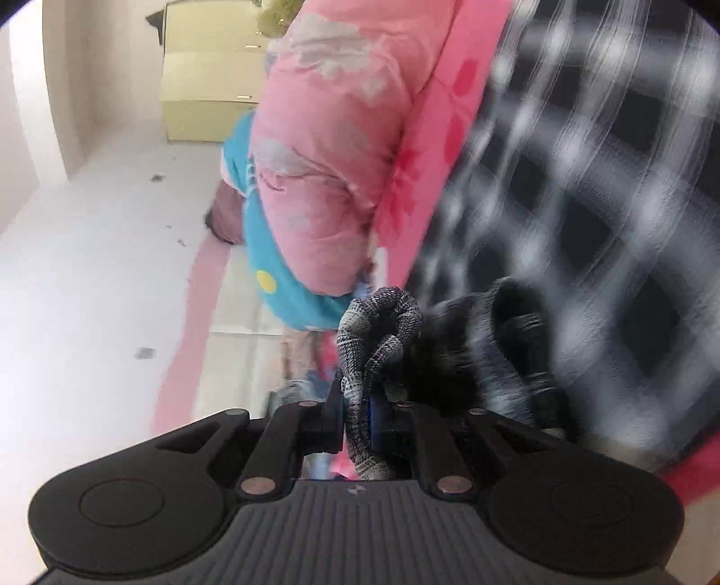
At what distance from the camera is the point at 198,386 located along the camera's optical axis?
43.20 inches

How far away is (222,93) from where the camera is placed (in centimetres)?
169.6

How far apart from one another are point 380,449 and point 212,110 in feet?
7.784

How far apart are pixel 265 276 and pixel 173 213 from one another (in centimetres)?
134.6

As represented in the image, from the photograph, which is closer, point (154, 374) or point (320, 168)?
point (320, 168)

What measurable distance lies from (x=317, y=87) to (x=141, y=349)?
4.108 ft

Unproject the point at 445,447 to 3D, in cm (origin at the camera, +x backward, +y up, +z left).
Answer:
(-7.0, -3.1, -2.0)

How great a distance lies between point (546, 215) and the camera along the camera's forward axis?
0.148m

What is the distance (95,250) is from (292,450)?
1.925 metres

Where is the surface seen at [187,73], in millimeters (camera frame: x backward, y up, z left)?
(-1546, 1495, 1074)

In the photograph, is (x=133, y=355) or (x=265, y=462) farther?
(x=133, y=355)

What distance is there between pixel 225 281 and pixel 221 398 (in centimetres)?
51.1

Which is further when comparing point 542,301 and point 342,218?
point 342,218

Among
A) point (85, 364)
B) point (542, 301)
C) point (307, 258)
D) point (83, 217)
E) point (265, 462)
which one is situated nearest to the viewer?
point (265, 462)

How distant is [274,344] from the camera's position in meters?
1.213

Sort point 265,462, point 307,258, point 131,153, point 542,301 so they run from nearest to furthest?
1. point 265,462
2. point 542,301
3. point 307,258
4. point 131,153

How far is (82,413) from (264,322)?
87.6 centimetres

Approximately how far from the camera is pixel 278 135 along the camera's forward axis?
1.381 ft

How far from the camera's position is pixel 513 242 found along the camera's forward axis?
0.575 ft

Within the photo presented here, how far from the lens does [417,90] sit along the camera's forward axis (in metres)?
0.348

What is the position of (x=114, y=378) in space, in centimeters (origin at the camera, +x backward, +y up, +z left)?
(-107.5, -28.0, 97.7)

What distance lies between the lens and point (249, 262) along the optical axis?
0.686 metres

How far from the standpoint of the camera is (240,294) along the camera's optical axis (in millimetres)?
1318
